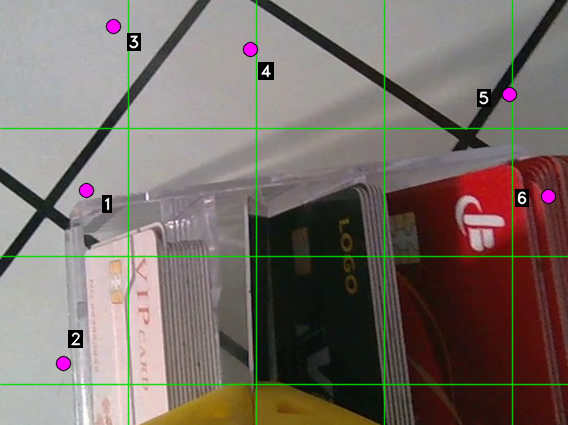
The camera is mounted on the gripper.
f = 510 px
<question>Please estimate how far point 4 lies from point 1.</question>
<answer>about 0.072m</answer>
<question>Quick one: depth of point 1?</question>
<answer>about 0.163m</answer>
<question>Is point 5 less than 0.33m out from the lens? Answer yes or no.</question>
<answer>yes</answer>
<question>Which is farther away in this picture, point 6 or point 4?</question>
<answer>point 4</answer>
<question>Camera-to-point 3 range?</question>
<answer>about 0.171m</answer>
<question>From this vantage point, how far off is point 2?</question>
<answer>about 0.155m</answer>
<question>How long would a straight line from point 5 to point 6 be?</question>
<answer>about 0.099m</answer>
